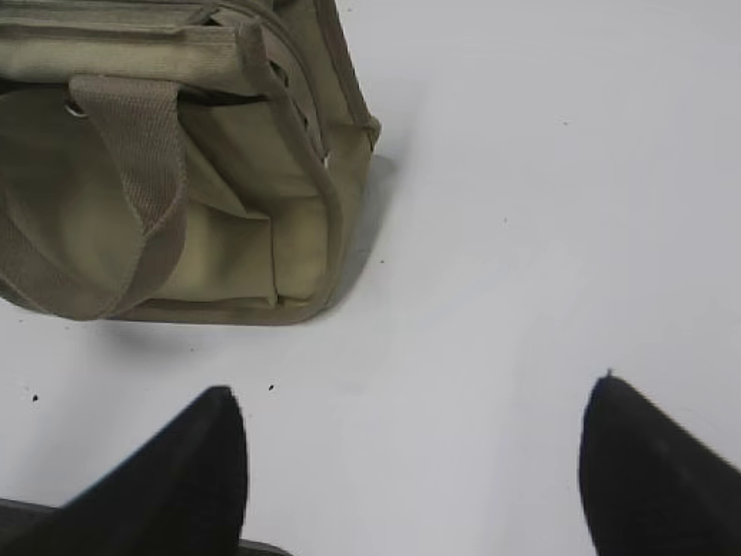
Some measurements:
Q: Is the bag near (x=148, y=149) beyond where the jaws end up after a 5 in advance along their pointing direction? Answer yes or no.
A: yes
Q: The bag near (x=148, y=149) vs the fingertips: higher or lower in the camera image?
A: higher
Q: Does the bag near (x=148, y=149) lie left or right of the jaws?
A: left
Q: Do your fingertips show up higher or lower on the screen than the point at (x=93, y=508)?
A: higher
